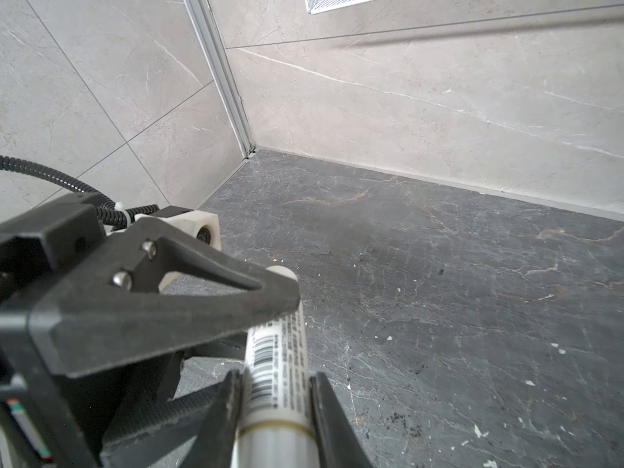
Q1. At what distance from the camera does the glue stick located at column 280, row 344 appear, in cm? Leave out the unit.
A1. 9.6

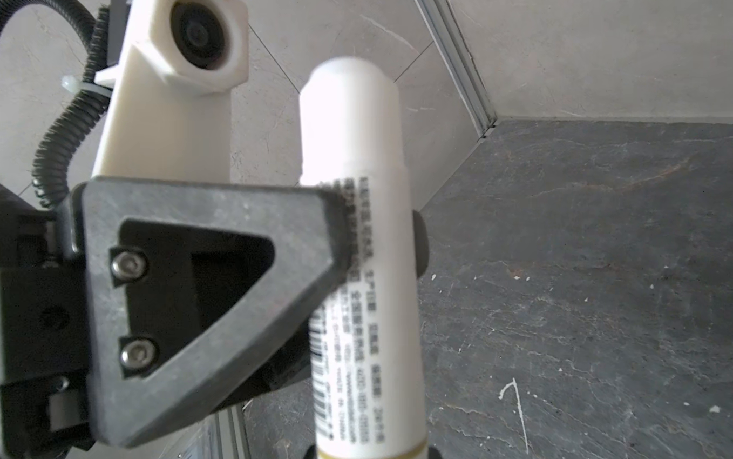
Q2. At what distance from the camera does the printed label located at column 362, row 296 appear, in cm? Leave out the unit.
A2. 7.0

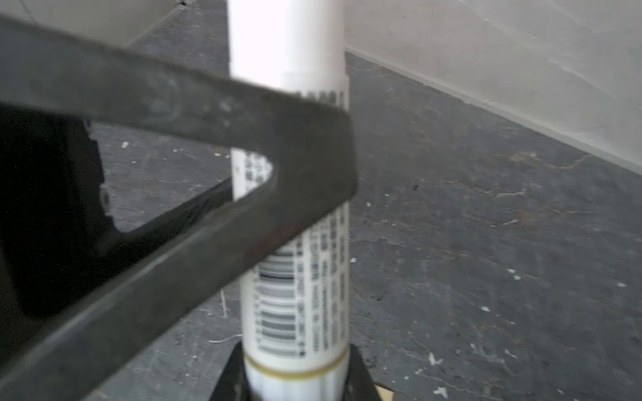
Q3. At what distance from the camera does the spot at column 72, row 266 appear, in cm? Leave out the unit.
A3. 8.3

